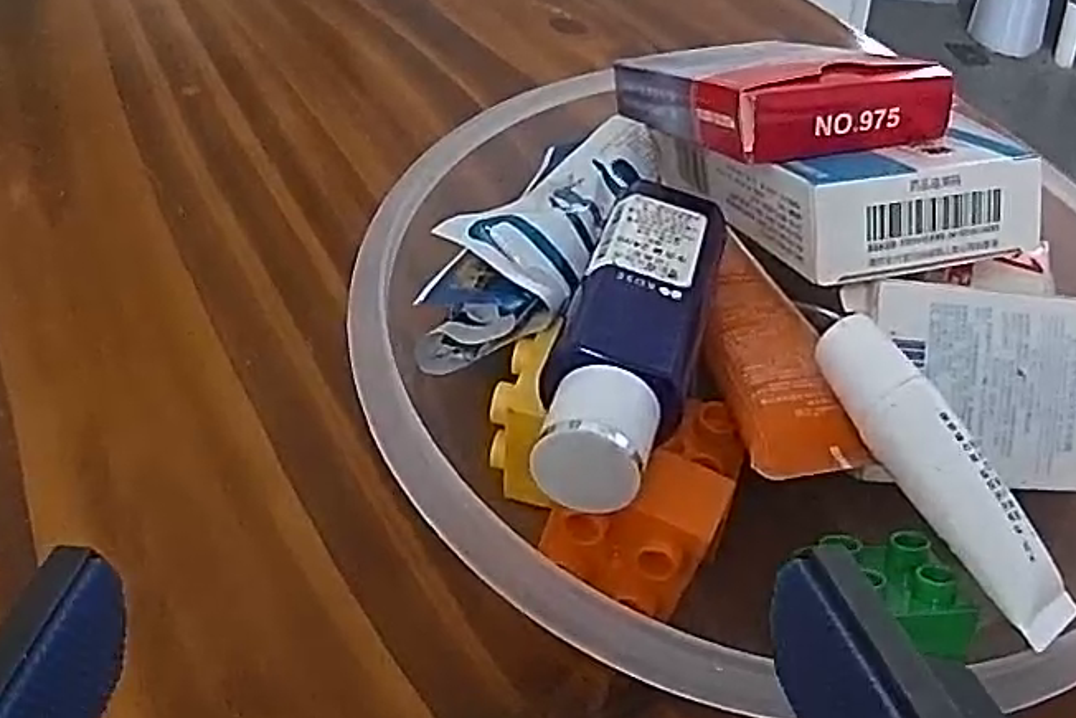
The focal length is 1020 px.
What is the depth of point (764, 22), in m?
0.41
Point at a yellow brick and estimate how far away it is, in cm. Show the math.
Location: (517, 398)
Edges: (516, 343), (523, 503)
Size in pixels = sqrt((523 - 516)**2 + (503 - 343)**2) = 160 px
Physical size ~ 3.6 cm
Depth = focal length * physical size / size in pixels = 1020 * 3.6 / 160 = 22.9 cm
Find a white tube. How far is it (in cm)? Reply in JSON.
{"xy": [934, 461], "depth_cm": 17.4}
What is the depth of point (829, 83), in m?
0.22
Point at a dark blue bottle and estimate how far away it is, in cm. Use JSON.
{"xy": [627, 327], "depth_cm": 19.4}
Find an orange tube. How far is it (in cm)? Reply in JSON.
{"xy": [769, 367], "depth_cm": 21.0}
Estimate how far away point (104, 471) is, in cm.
23.9
